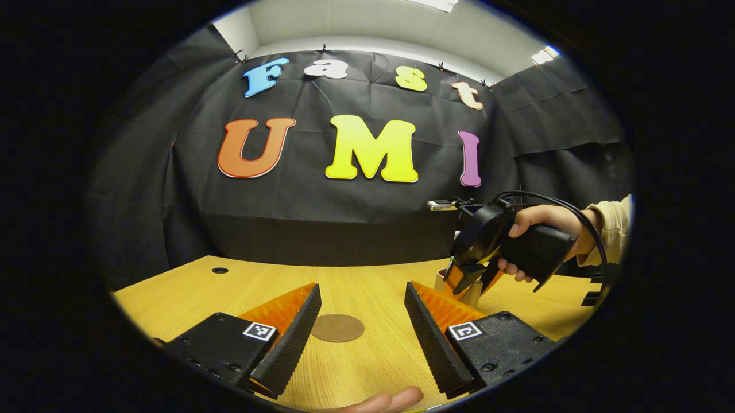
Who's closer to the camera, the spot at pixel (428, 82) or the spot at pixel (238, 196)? The spot at pixel (238, 196)
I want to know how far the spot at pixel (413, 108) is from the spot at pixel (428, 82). 0.296 metres
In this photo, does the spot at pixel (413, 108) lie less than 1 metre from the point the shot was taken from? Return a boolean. True
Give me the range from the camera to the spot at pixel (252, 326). 0.061 metres
